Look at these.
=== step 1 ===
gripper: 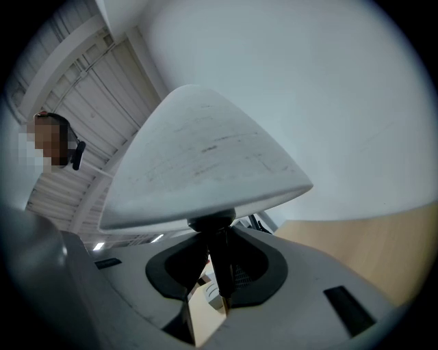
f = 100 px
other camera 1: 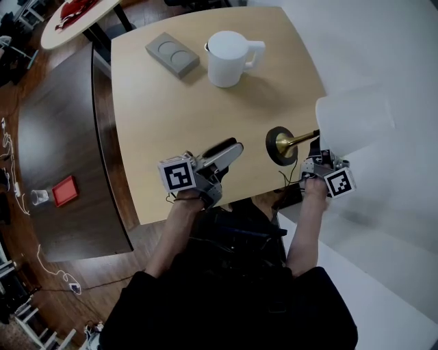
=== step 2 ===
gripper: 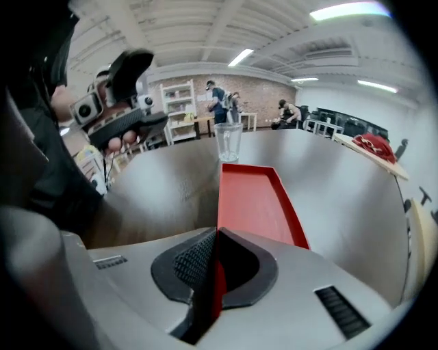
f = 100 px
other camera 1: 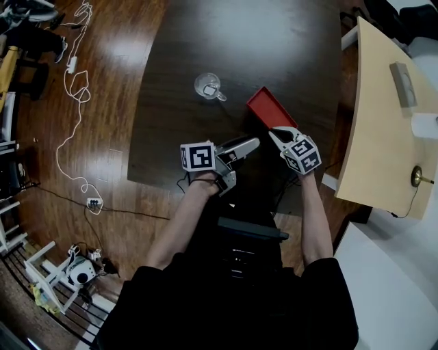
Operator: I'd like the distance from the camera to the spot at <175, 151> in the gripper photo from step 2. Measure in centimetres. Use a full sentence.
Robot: The spot at <175, 151> in the gripper photo from step 2 sits 45.0cm from the camera.
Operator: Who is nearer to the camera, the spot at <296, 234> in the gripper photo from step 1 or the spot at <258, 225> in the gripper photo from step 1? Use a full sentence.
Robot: Comparing the spot at <296, 234> in the gripper photo from step 1 and the spot at <258, 225> in the gripper photo from step 1, the smaller distance from the camera belongs to the spot at <296, 234> in the gripper photo from step 1.
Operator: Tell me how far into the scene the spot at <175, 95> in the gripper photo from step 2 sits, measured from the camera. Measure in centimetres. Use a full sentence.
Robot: The spot at <175, 95> in the gripper photo from step 2 has a depth from the camera of 303.8cm.
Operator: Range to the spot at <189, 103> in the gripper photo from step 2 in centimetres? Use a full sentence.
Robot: By my estimate, the spot at <189, 103> in the gripper photo from step 2 is 341.1cm from the camera.
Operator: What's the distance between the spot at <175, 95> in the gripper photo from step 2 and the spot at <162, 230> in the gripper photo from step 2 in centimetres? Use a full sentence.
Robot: The direct distance between the spot at <175, 95> in the gripper photo from step 2 and the spot at <162, 230> in the gripper photo from step 2 works out to 448.6cm.
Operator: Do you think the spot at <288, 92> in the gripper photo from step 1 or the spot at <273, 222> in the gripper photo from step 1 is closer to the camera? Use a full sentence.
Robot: Of the spot at <273, 222> in the gripper photo from step 1 and the spot at <288, 92> in the gripper photo from step 1, the one nearer the lens is the spot at <288, 92> in the gripper photo from step 1.
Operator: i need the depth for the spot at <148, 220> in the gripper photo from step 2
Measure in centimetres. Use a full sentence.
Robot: Along the camera's viewing axis, the spot at <148, 220> in the gripper photo from step 2 is 17.0cm out.
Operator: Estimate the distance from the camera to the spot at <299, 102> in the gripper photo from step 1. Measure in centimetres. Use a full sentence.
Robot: The depth of the spot at <299, 102> in the gripper photo from step 1 is 21.6cm.
